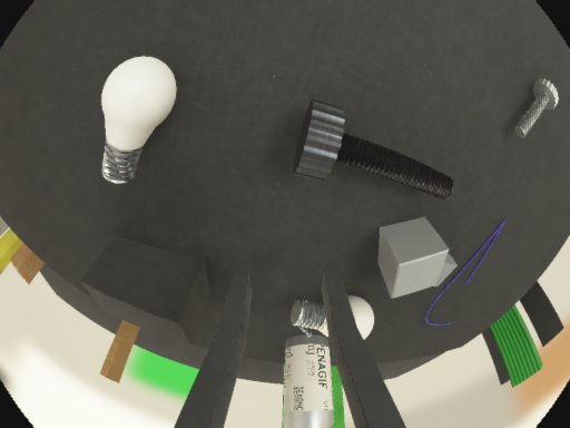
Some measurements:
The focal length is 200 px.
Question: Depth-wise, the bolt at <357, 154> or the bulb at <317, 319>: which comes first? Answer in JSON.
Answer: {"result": "bolt"}

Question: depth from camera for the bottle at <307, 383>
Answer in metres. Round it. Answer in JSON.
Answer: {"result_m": 0.19}

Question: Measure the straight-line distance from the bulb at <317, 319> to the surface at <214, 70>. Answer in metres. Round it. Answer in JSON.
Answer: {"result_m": 0.20}

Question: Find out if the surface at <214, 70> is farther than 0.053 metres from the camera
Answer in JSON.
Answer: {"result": true}

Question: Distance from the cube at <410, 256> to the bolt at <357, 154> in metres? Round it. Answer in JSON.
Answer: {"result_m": 0.08}

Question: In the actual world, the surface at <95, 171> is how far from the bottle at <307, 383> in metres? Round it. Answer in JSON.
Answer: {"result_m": 0.32}

